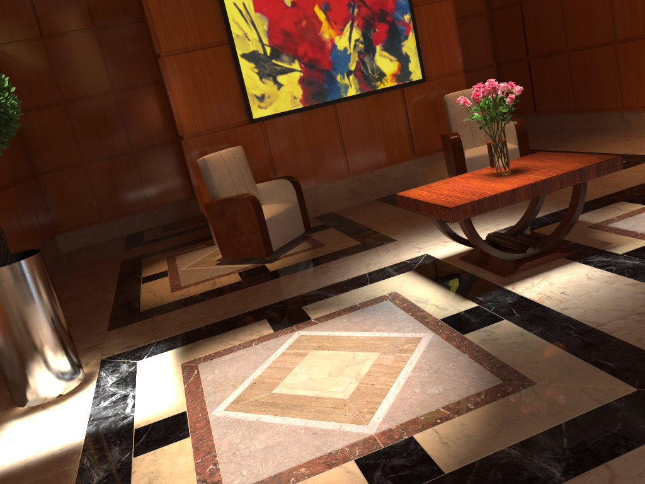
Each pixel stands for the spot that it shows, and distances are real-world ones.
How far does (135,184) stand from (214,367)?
507 cm

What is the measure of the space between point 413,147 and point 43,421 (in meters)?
4.61

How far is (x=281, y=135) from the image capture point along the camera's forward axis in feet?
19.0

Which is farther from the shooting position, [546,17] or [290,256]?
[546,17]

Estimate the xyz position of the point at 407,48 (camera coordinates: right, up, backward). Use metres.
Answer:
(0.91, 1.83, -5.98)

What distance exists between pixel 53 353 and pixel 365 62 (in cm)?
416

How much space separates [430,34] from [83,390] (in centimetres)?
491

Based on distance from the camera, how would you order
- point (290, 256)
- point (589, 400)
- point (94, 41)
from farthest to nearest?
1. point (94, 41)
2. point (290, 256)
3. point (589, 400)

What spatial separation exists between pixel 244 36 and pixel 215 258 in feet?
7.16

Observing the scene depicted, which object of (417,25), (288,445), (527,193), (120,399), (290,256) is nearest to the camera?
(288,445)

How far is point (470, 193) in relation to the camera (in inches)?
127

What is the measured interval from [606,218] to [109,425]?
3400 mm

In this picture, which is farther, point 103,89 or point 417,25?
point 103,89

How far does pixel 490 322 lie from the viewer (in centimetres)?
280

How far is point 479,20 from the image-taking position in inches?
340

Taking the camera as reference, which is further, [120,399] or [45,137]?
[45,137]

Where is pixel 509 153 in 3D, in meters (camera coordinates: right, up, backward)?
(1.82, 0.65, -5.44)

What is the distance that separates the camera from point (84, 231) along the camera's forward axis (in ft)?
24.5

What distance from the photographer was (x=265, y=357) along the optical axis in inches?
118

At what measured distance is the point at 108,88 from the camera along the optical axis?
23.8 ft

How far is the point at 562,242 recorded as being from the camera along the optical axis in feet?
12.0

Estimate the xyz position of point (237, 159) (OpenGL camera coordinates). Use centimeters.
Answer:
(-79, 56, -519)

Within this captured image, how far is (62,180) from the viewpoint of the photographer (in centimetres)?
724
